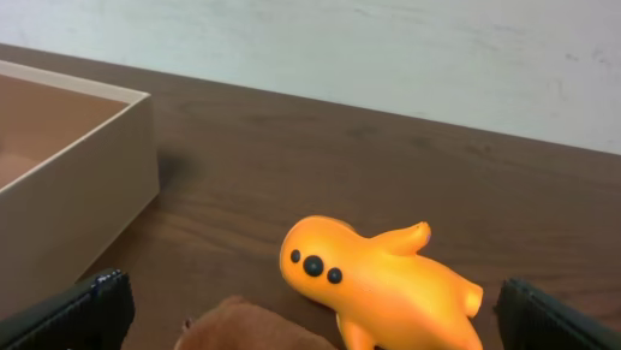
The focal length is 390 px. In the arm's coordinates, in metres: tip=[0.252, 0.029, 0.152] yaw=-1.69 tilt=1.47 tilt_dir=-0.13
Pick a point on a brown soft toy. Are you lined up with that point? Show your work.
Brown soft toy: at (260, 344)
Spot straight below the gripper: below the picture
Error right in the picture ≈ -0.018 m
Error up in the picture ≈ 0.055 m
Picture right, in the arm's axes = (cos(yaw), sin(yaw)) = (cos(-1.69), sin(-1.69)) = (-0.119, -0.993)
Picture up, in the arm's axes = (-sin(yaw), cos(yaw)) = (0.993, -0.119)
Move = error right * picture right + error up * picture up = -0.018 * (-0.119, -0.993) + 0.055 * (0.993, -0.119) = (0.057, 0.011) m
New position = tip + move = (0.252, 0.029) + (0.057, 0.011) = (0.309, 0.040) m
Distance to move = sqrt(0.057^2 + 0.011^2) = 0.058 m
Lined up (within 0.02 m)? 0.058 >= 0.02, so no
